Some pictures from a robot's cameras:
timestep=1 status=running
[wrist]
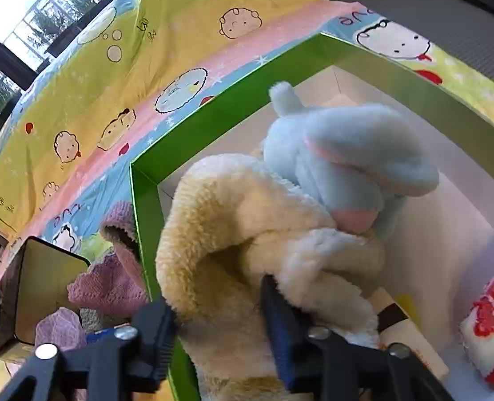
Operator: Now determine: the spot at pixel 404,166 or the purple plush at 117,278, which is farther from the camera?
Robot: the purple plush at 117,278
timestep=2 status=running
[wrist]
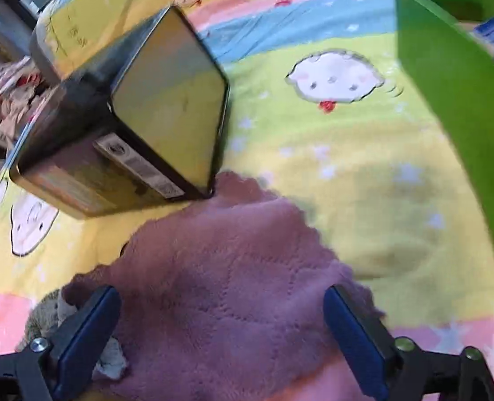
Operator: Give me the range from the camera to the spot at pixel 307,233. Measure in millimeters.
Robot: approx. 134 mm
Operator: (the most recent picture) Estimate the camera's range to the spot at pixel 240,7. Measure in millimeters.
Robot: approx. 317 mm
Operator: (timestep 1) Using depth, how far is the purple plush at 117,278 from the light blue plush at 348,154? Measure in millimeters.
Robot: approx. 211 mm
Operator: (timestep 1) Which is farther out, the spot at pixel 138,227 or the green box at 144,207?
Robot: the green box at 144,207
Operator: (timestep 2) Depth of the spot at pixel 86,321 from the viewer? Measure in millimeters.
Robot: approx. 75 mm
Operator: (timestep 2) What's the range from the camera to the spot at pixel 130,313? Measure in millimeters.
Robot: approx. 136 mm
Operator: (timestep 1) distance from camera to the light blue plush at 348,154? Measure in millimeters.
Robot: approx. 104 mm
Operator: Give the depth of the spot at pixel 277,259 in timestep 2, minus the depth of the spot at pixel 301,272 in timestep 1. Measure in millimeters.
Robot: 37 mm
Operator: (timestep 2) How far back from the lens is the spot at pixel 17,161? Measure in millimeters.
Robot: approx. 145 mm
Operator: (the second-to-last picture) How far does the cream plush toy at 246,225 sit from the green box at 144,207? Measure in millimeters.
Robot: approx. 109 mm
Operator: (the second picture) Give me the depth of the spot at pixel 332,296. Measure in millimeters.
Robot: approx. 99 mm
